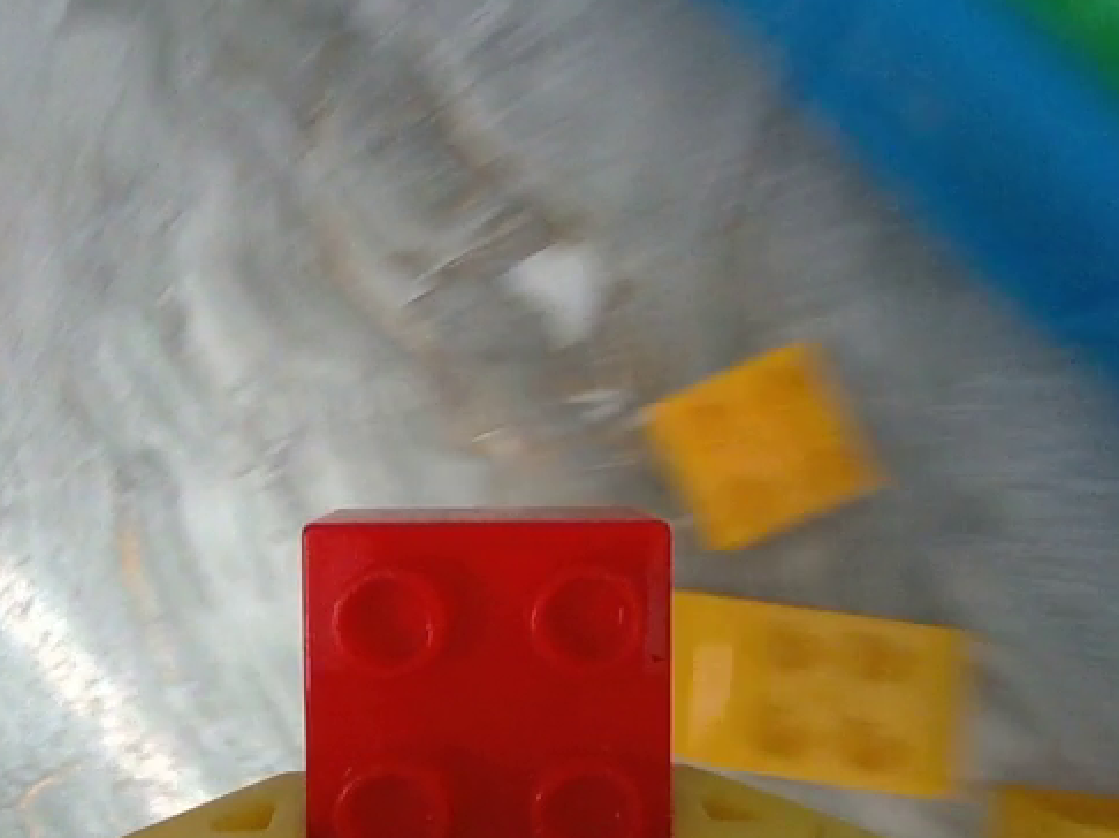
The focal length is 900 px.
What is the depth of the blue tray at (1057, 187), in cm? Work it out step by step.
Physical span ≈ 3.4 cm
Edges: (919, 206), (1063, 51)
Span in the image = √((1063 - 919)² + (206 - 51)²) = 212 px
Distance from the camera = focal length · physical span / span in the image = 900 · 3.4 / 212 = 14.4 cm
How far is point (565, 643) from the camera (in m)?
0.075
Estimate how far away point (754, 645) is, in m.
0.167
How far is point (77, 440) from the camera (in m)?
0.203
